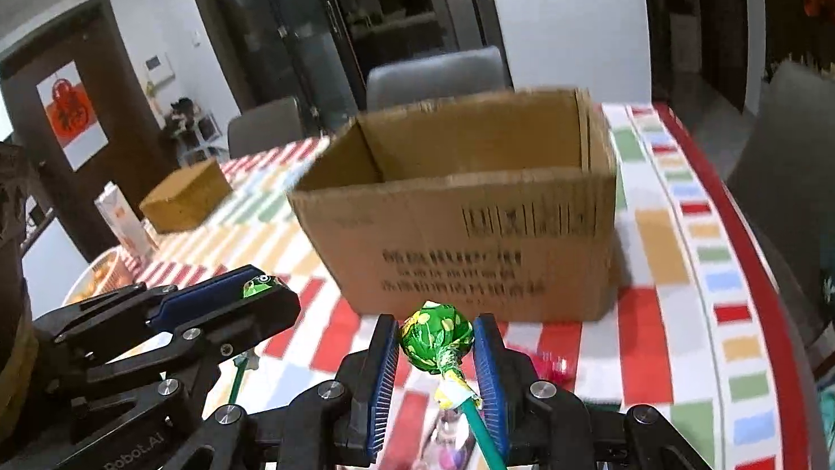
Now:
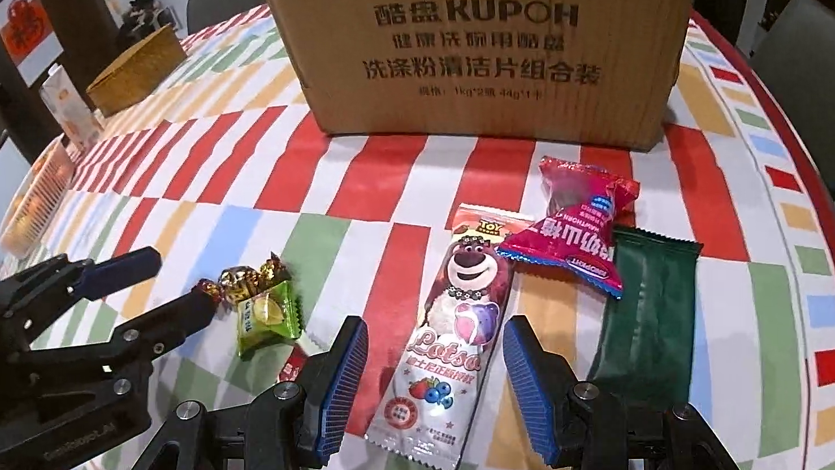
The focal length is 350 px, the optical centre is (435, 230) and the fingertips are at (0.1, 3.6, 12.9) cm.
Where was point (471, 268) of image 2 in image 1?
[451, 426]
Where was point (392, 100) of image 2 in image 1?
[402, 302]
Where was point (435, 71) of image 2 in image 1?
[429, 289]
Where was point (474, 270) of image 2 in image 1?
[453, 427]
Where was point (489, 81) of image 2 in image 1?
[467, 296]
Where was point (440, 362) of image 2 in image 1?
out of view
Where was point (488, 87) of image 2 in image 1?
[467, 299]
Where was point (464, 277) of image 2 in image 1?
[447, 432]
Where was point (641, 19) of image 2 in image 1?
[569, 254]
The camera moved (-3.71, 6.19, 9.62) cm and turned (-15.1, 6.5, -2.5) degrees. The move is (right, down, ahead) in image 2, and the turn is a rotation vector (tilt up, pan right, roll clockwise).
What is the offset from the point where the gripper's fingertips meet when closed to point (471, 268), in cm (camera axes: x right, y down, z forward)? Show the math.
In image 1: (451, 426)
Lens distortion: noticeable, but triangulation still works here
Corrected for the turn = (451, 426) rotated by (15.1, -6.5, 2.5) degrees = (406, 318)
Shift in x = 406 - 471 = -65 px
Pixels from centre = 406 - 435 = -29 px
Depth = (focal length · move right - pixels from centre · move ahead) / shift = (350 · (-3.71) - (-29) · 9.62) / (-65) = (-1298.5 - (-278.98)) / (-65) = -1019.52 / (-65) = 15.7 cm
Right of the camera = (x - centre x) · depth / focal length = (471 - 435) · 15.7 / 350 = 1.6 cm
Down from the camera = (y - centre y) · depth / focal length = (268 - 230) · 15.7 / 350 = 1.7 cm
From the fingertips = (right, down, depth) - fingertips = (1.6, 1.7, 15.7) - (0.1, 3.6, 12.9) = (1.5, -1.9, 2.8) cm
Is that point where the fingertips would close? no
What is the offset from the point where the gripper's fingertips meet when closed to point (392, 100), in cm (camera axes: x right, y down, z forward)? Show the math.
In image 1: (402, 302)
Lens distortion: too large to triangulate
Depth ≈ 20.6 cm
Right of the camera ≈ -2.7 cm
Down from the camera ≈ -8.0 cm
From the fingertips = (right, down, depth) - fingertips = (-2.7, -8.0, 20.6) - (0.1, 3.6, 12.9) = (-2.8, -11.6, 7.7) cm
Is that point where the fingertips would close? no
